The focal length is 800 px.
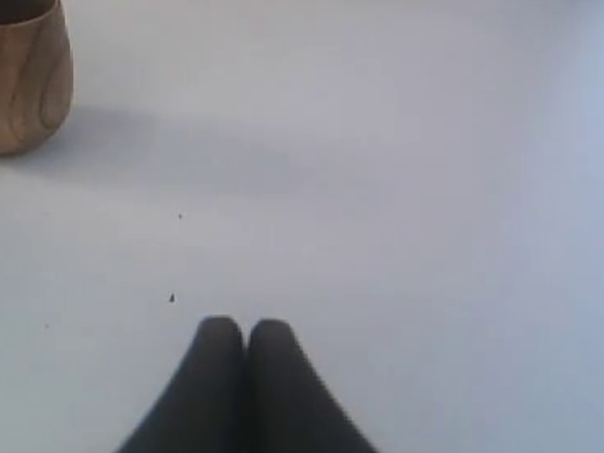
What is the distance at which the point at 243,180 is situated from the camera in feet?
1.438

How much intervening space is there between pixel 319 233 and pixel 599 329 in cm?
13.6

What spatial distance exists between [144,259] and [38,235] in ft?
0.174

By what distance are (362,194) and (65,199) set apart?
6.27 inches

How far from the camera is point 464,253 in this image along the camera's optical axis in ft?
1.365

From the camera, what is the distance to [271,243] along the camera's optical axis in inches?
15.65

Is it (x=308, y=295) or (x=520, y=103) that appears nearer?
(x=308, y=295)

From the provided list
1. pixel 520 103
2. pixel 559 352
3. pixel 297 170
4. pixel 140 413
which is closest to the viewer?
pixel 140 413

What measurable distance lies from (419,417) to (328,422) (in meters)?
0.247

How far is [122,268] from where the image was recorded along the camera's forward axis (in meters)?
0.367

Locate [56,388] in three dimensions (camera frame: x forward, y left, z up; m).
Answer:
(0.307, 0.095, -0.062)

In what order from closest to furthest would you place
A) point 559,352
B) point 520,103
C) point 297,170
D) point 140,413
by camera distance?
1. point 140,413
2. point 559,352
3. point 297,170
4. point 520,103

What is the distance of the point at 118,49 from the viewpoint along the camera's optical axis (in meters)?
0.539

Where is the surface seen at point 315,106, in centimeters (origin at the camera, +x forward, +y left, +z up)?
(51.4, -0.8, 7.7)

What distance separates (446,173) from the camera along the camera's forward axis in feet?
1.555

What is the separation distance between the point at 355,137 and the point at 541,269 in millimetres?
138

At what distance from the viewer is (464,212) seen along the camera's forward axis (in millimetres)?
445

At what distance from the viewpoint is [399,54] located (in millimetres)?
595

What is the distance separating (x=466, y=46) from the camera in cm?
62.6

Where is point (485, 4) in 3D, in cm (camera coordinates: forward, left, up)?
(70.2, -15.8, 19.2)

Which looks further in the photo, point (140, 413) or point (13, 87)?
point (13, 87)

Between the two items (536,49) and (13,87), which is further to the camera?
(536,49)

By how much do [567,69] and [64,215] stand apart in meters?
0.403
